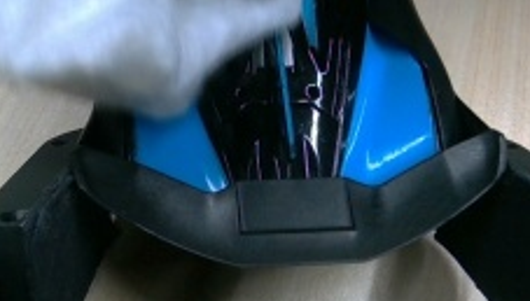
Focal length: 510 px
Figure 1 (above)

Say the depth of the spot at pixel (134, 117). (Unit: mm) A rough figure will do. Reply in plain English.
Estimated at 76 mm.

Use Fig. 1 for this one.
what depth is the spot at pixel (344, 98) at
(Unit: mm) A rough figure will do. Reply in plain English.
About 79 mm from the camera.

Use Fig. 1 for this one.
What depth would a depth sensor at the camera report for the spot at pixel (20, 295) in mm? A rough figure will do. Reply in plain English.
The camera is 61 mm from the spot at pixel (20, 295).

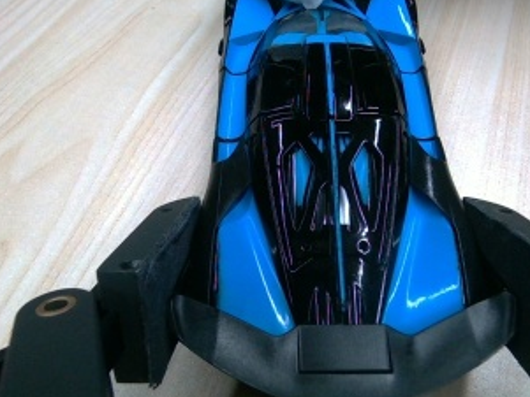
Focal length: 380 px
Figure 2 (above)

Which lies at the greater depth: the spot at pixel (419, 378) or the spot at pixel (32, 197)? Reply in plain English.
The spot at pixel (32, 197) is more distant.

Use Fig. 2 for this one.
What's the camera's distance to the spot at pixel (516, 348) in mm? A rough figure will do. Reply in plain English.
Close to 69 mm.

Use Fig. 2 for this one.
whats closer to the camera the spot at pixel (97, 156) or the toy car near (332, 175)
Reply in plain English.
The closer one is the toy car near (332, 175).

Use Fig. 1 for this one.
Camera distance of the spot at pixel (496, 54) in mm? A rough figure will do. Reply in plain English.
It's about 132 mm away.

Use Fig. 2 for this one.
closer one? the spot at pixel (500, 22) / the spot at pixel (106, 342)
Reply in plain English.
Closer: the spot at pixel (106, 342)

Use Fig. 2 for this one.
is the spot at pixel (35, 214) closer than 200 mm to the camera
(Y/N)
Y

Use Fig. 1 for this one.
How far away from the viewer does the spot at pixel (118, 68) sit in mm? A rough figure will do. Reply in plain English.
About 62 mm.

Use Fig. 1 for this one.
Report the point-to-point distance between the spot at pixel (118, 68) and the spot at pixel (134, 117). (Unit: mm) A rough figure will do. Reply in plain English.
I'd say 15 mm.

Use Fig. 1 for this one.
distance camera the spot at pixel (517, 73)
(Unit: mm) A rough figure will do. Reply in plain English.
Roughly 130 mm from the viewpoint.

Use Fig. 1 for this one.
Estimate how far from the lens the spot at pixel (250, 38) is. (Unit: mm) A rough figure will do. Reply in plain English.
Estimated at 73 mm.

